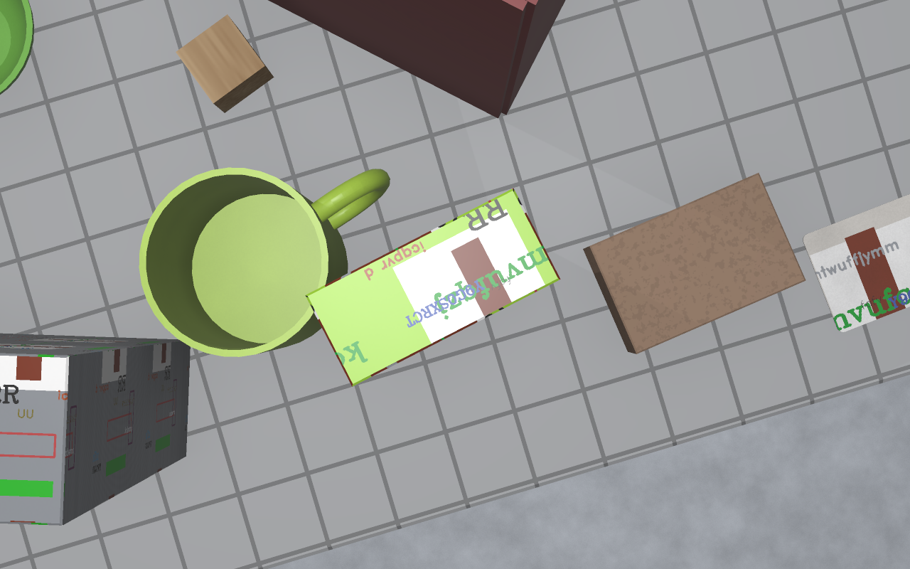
<question>The box seen at x=694, y=264 vs the point at x=864, y=542: is the first one farther from the camera? Yes or no?</question>
<answer>no</answer>
<question>Need depth of the block seen at x=225, y=64 from the camera. Tell me briefly.</question>
<answer>Maybe 634 mm.</answer>
<question>Of the mug seen at x=247, y=257 and the point at x=47, y=429, which has the smaller depth? Tell me briefly.</question>
<answer>the point at x=47, y=429</answer>
<question>Estimate the camera's range to the point at x=774, y=139. Tell me briefly.</question>
<answer>About 665 mm.</answer>
<question>Roughly how far is the mug seen at x=247, y=257 from the point at x=185, y=363 in the actual scene? Tell me briefly.</question>
<answer>I'd say 62 mm.</answer>
<question>Tell me the distance from the camera to the point at x=202, y=205. Tell me briefly.</question>
<answer>Close to 618 mm.</answer>
<question>Which object has the greater depth, the point at x=167, y=326 or the point at x=185, y=363? Tell me briefly.</question>
<answer>The point at x=185, y=363 sits farther back.</answer>
<question>Please report the distance between the lens and the point at x=316, y=248. Tell me briefly.</question>
<answer>Looks like 660 mm.</answer>
